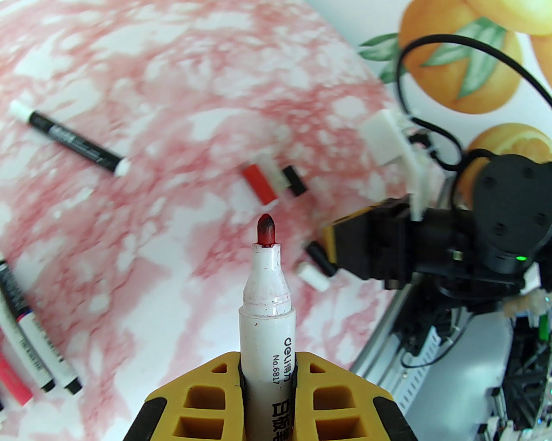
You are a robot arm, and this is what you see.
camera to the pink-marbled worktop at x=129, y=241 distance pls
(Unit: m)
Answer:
Approximately 0.20 metres.
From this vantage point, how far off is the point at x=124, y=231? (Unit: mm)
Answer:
Approximately 204 millimetres.
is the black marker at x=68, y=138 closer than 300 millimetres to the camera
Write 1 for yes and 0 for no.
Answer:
1
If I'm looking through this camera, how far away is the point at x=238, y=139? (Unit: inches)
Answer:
Approximately 11 inches.
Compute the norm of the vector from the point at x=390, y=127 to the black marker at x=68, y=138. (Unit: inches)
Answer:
Approximately 10 inches.
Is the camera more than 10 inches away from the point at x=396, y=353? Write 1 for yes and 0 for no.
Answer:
1
